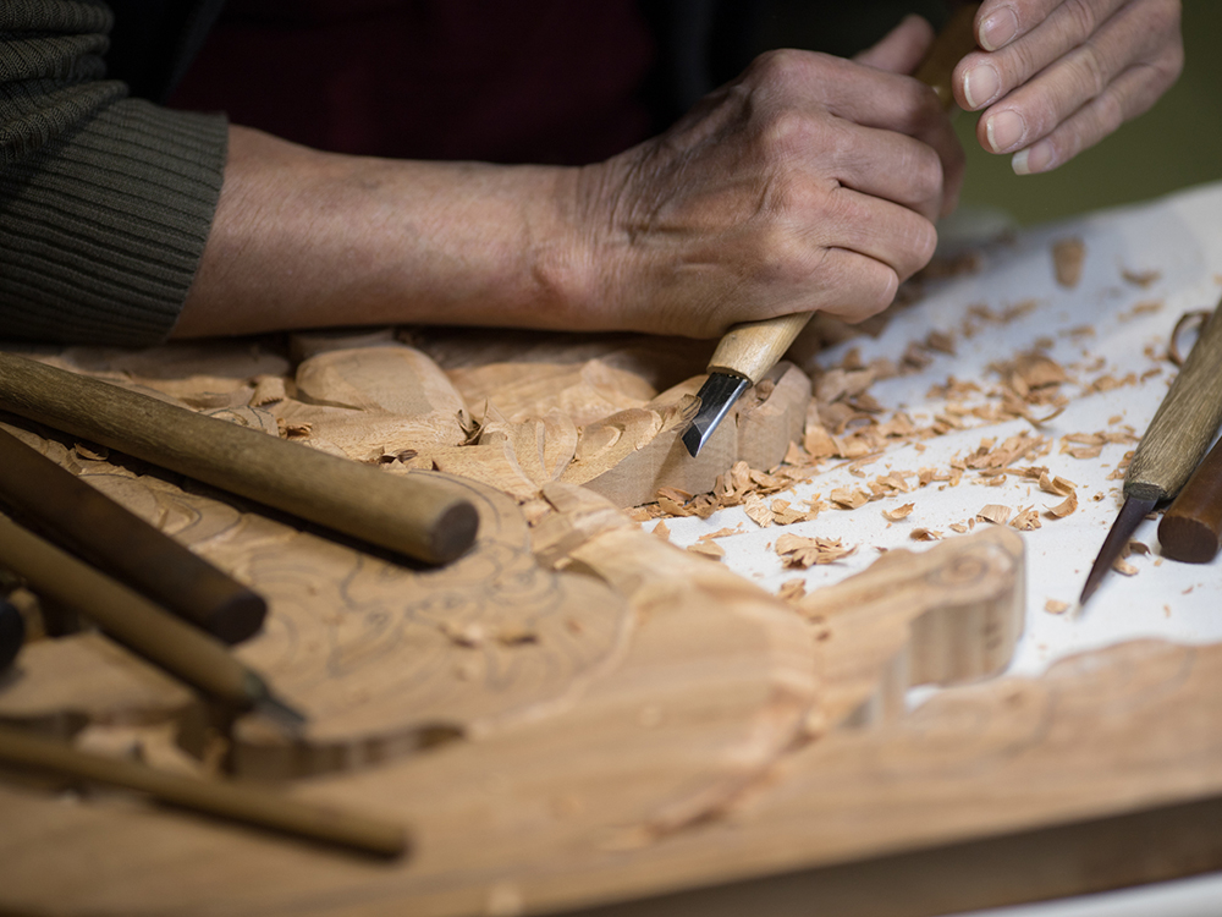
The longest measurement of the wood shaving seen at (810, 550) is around two centimetres.
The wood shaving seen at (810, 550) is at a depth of thirty-seven centimetres.
